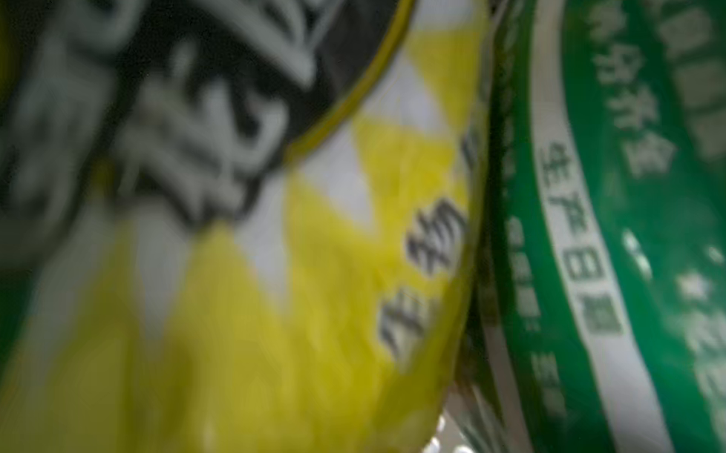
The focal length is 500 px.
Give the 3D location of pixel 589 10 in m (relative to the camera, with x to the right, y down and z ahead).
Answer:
(0.029, -0.026, 0.065)

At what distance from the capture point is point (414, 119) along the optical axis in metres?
0.07

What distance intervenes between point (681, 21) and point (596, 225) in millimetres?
23

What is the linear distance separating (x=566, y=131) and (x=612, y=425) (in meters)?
0.04

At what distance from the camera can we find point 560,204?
69 mm

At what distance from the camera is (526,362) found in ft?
0.25

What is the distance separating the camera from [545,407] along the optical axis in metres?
0.07

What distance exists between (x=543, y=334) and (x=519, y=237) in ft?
0.04

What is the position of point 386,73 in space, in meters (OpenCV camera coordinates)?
(0.003, -0.020, 0.069)

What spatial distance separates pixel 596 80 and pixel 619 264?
0.02 m

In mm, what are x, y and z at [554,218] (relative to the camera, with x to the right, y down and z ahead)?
(26, -1, 70)

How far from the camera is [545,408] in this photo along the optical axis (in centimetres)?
7.5

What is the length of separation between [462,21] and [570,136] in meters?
0.02

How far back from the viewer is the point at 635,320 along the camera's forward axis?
0.06 m

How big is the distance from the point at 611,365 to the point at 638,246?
0.01m

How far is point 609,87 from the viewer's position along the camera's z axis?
6.2 centimetres

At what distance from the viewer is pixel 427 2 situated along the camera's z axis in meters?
0.07

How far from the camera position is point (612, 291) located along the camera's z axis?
6.4cm
